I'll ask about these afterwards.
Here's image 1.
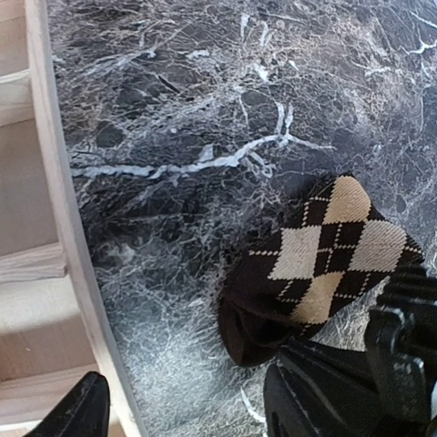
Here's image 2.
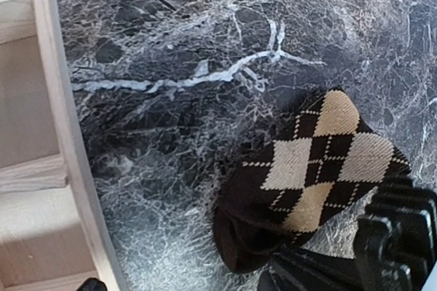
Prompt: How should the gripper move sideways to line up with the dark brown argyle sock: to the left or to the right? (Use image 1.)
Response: right

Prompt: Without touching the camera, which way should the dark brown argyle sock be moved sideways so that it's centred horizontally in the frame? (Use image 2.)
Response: left

